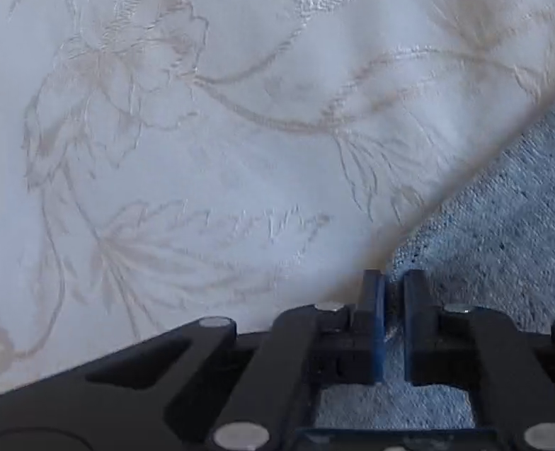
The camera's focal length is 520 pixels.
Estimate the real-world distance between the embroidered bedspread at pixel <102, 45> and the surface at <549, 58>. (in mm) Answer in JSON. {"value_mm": 144}
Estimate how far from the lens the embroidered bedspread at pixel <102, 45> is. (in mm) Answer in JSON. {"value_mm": 168}
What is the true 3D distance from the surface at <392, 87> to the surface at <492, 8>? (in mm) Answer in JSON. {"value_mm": 35}
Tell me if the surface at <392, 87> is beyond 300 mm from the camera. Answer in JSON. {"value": false}
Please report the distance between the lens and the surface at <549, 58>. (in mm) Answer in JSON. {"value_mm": 120}
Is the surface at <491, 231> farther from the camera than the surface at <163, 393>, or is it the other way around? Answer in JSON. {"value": "surface at <491, 231>"}
